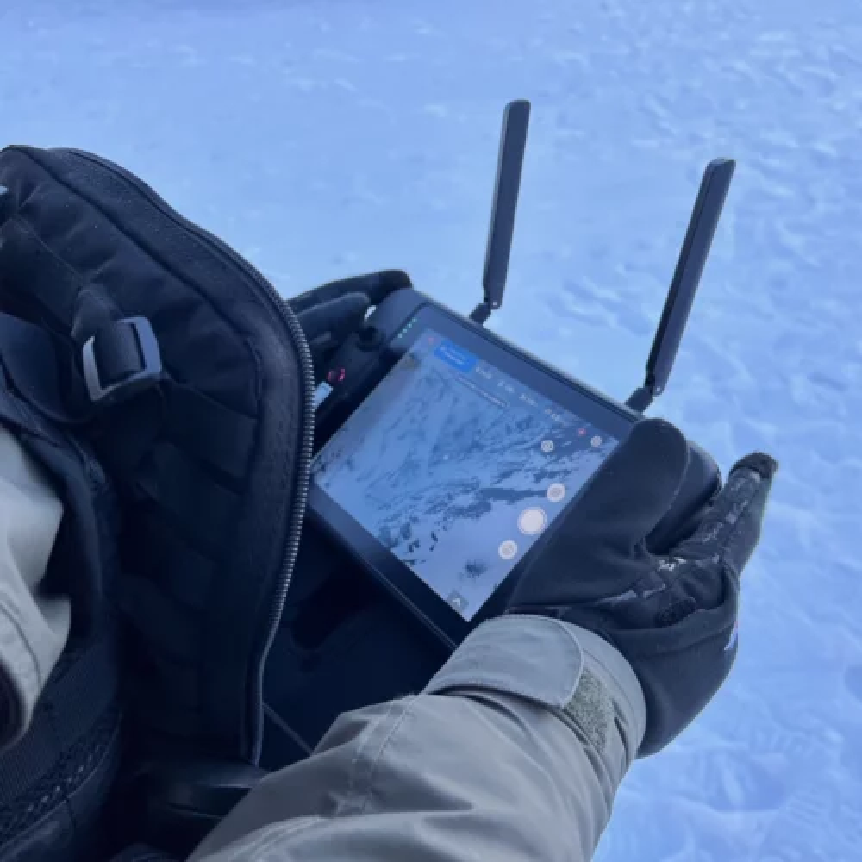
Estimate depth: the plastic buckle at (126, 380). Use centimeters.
Approx. 64.9cm
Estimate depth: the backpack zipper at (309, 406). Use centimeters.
Approx. 67.9cm
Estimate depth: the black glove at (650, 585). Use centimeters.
Approx. 72.0cm
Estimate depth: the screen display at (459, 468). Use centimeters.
Approx. 82.8cm
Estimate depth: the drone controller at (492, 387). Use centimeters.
Approx. 84.7cm
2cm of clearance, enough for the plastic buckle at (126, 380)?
No
